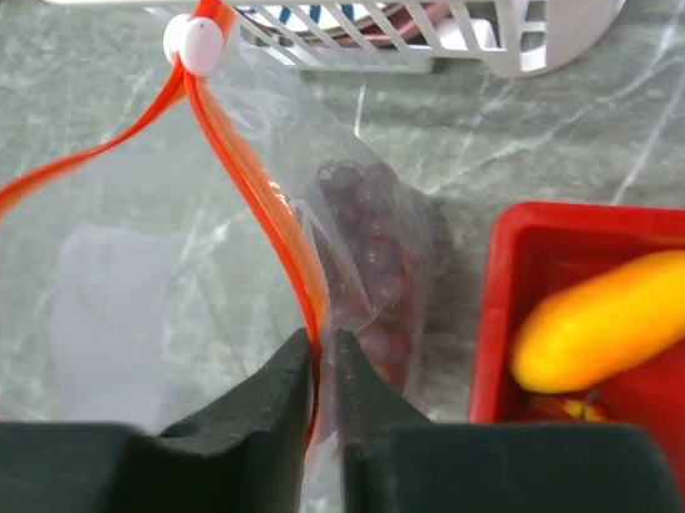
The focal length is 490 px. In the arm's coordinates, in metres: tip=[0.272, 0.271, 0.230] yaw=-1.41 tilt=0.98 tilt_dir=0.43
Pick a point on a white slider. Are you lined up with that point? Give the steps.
White slider: pixel (191, 36)
Where the gripper would land, going straight down: (452, 322)
Error right in the image ≈ -0.021 m
Error up in the image ≈ 0.082 m
Image right, in the arm's axes = (cos(yaw), sin(yaw)) = (cos(-1.41), sin(-1.41)) = (0.160, -0.987)
Image up, in the arm's axes = (-sin(yaw), cos(yaw)) = (0.987, 0.160)
Move = error right × image right + error up × image up = -0.021 × (0.160, -0.987) + 0.082 × (0.987, 0.160) = (0.078, 0.034) m
Goal = tip + move = (0.272, 0.271) + (0.078, 0.034) = (0.350, 0.305) m
Length of the move = √(0.078² + 0.034²) = 0.085 m
Lined up (within 0.02 m)? 0.085 ≥ 0.02, so no
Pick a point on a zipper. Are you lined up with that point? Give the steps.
Zipper: pixel (258, 197)
Where the gripper would land, going straight down: (452, 322)
Error right in the image ≈ -0.010 m
Error up in the image ≈ 0.041 m
Image right, in the arm's axes = (cos(yaw), sin(yaw)) = (cos(-1.41), sin(-1.41)) = (0.160, -0.987)
Image up, in the arm's axes = (-sin(yaw), cos(yaw)) = (0.987, 0.160)
Move = error right × image right + error up × image up = -0.010 × (0.160, -0.987) + 0.041 × (0.987, 0.160) = (0.039, 0.016) m
Goal = tip + move = (0.272, 0.271) + (0.039, 0.016) = (0.311, 0.287) m
Length of the move = √(0.039² + 0.016²) = 0.042 m
Lined up (within 0.02 m)? 0.042 ≥ 0.02, so no
